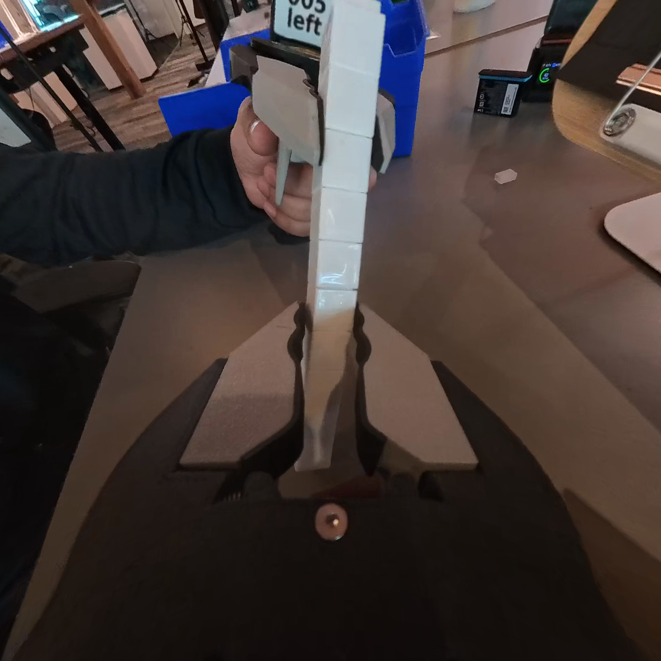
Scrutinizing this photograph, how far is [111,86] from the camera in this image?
13.852 ft

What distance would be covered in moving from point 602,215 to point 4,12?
274.3cm

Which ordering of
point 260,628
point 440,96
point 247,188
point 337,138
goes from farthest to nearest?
1. point 440,96
2. point 247,188
3. point 337,138
4. point 260,628

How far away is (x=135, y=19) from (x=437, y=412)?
25.915 ft

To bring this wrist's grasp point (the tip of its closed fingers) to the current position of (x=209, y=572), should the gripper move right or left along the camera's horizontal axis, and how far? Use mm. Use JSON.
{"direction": "left", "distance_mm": 19}

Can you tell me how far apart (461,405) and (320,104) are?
12.0cm

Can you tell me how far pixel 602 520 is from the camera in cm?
12.9

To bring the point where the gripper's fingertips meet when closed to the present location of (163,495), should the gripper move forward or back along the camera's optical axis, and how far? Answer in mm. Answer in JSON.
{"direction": "back", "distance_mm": 96}

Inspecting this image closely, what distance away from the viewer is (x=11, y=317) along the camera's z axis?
0.295m

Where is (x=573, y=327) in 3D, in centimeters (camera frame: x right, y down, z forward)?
(15.8, -0.2, 18.0)

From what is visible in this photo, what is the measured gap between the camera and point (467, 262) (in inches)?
8.91

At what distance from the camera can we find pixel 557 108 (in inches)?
6.93

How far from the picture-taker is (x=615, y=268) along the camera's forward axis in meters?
0.197

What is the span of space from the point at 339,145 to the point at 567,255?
0.205 m

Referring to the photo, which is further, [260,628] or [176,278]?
[176,278]

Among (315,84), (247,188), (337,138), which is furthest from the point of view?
(247,188)

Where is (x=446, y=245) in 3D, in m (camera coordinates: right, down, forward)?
(0.101, -0.074, 0.242)

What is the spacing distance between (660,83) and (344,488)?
257 mm

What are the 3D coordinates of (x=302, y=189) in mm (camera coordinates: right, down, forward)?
(-20, -100, 197)

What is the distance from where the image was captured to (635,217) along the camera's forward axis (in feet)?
0.700

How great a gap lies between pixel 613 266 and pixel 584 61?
0.422ft

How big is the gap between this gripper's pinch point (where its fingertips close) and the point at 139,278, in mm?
259

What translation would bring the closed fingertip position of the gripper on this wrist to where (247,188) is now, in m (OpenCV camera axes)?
(-0.070, -0.106, 0.083)

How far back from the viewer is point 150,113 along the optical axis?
336.7cm

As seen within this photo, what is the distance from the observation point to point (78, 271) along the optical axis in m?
0.430

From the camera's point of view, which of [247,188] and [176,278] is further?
[176,278]
